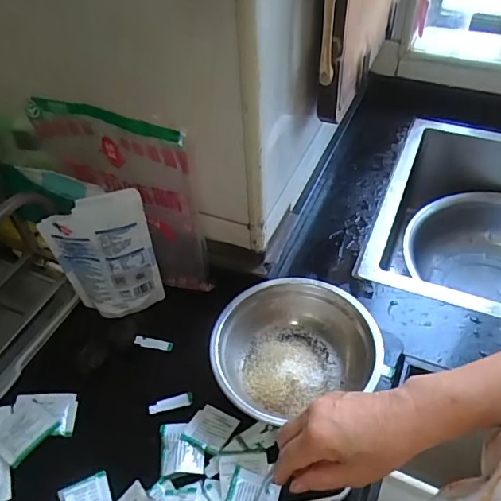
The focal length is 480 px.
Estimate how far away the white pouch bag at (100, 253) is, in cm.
56.1
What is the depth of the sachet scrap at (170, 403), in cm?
54.1
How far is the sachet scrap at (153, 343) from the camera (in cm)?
59.9
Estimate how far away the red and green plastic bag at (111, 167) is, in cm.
56.9
